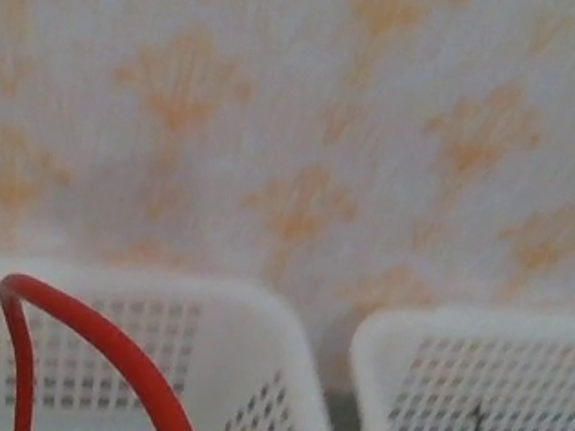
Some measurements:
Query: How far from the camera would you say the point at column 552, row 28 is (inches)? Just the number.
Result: 12.0
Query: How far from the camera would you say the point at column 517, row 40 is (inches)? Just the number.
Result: 12.0
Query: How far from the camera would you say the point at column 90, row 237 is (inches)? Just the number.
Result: 14.1
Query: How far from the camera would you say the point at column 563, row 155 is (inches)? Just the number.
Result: 14.0
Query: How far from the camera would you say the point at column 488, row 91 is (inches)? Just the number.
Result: 12.7
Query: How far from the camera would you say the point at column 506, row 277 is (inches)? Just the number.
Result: 16.6
